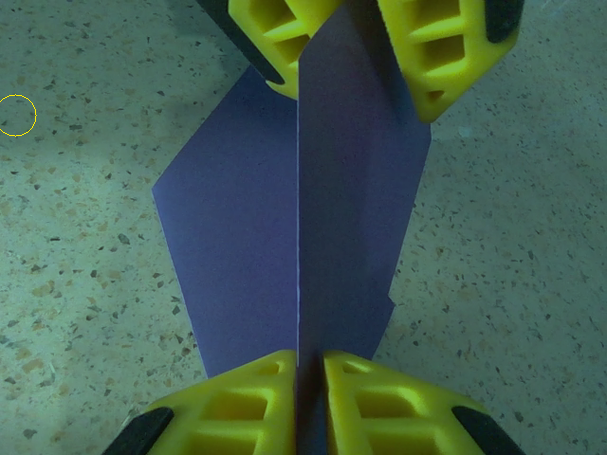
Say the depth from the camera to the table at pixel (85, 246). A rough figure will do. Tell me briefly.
Roughly 0.12 metres.
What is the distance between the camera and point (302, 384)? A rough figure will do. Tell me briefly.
I'd estimate 0.09 metres.
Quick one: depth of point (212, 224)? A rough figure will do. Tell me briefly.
0.13 metres, roughly.
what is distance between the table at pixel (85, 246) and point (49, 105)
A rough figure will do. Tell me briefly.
0.06 metres or so.
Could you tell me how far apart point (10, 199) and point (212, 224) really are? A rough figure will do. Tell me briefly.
Estimated: 0.06 metres.
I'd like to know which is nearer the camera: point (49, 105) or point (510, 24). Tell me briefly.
Point (510, 24) is the nearer one.
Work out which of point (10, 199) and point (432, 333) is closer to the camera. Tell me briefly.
Point (10, 199) is in front.
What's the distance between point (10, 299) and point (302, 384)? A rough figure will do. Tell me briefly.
Close to 0.09 metres.
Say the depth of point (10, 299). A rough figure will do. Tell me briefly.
That's 0.10 metres.
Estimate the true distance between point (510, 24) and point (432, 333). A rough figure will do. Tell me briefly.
That's roughly 0.11 metres.
